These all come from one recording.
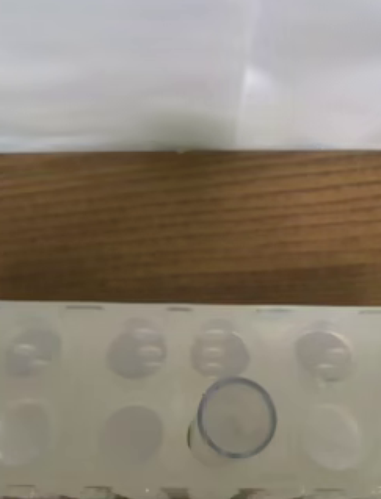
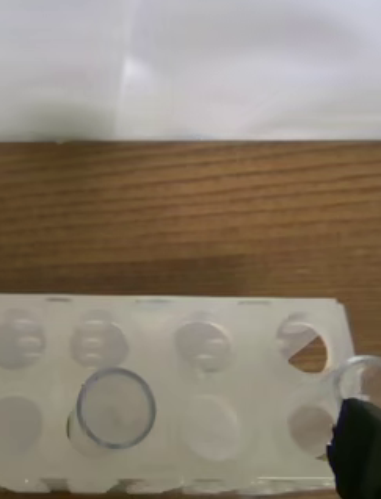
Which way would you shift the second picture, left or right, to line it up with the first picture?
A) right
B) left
A)
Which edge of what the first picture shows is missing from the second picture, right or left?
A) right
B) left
B)
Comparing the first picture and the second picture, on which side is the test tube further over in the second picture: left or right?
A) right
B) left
B)
